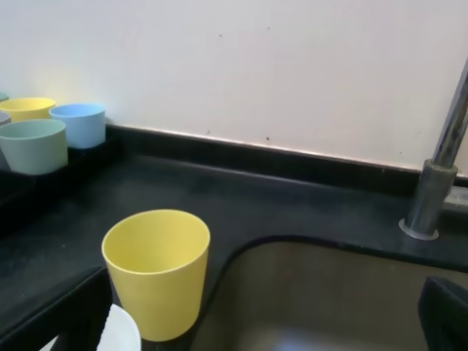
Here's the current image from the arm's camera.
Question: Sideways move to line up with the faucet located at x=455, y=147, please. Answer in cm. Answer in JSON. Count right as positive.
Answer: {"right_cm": 20.5}

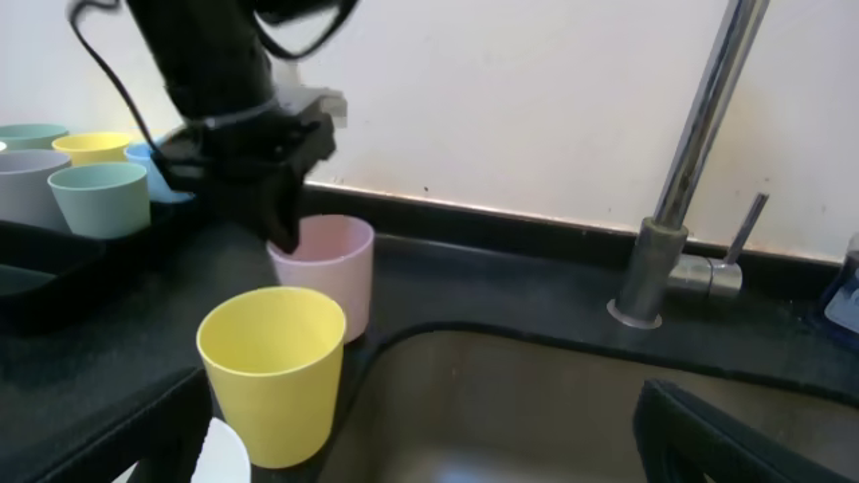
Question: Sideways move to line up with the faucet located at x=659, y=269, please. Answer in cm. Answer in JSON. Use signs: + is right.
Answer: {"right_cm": 19.5}

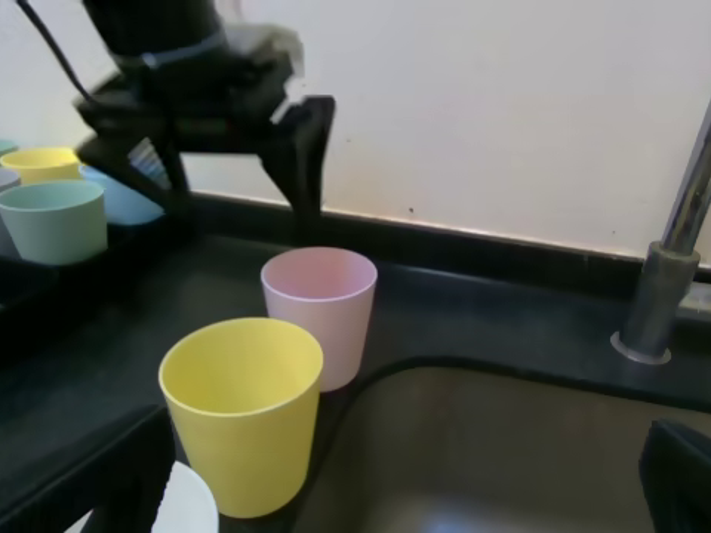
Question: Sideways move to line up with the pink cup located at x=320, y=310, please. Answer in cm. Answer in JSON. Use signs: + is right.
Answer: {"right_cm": -5.9}

